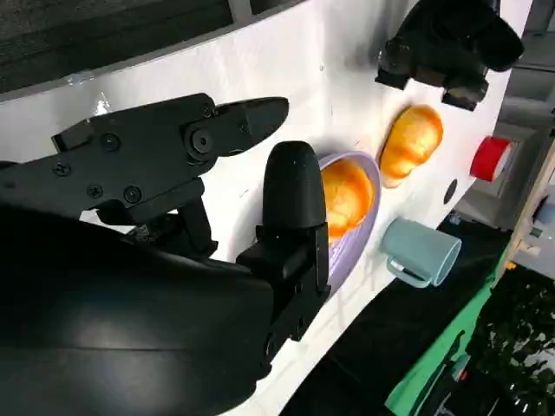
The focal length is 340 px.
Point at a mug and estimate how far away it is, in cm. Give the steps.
Position in the image: (421, 251)
Opposite edges: (381, 241), (451, 268)
Size in the image = √((451 − 381)² + (268 − 241)²) = 75 px
True size ≈ 10.8 cm
Distance = focal length × true size / size in the image = 340 × 10.8 / 75 = 49.0 cm
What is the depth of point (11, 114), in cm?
14.1
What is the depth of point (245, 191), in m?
0.27
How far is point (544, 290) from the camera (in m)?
3.53
